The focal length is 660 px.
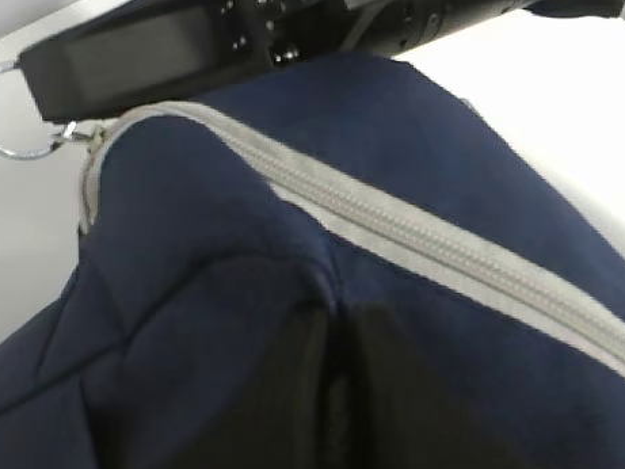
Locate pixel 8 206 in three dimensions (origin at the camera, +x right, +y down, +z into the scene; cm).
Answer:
(-16.4, -1.5, 36.7)

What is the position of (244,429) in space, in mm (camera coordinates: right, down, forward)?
(-8, 22, 77)

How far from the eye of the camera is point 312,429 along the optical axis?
0.260 feet

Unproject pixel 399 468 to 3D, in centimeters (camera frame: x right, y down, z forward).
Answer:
(0.9, 2.4, 7.0)

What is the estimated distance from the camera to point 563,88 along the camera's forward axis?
0.552 m

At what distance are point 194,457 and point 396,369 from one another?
0.033m

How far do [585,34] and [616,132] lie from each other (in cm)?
11.8

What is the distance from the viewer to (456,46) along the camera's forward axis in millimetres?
541

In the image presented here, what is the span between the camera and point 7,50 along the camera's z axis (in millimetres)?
426

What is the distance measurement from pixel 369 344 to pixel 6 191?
326 mm

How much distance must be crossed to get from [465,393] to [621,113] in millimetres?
508

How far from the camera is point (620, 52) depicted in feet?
1.979

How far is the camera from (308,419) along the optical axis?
81mm

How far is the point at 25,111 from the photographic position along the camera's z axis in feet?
1.318

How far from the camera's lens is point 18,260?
1.160ft

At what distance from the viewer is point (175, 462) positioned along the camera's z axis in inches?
2.75
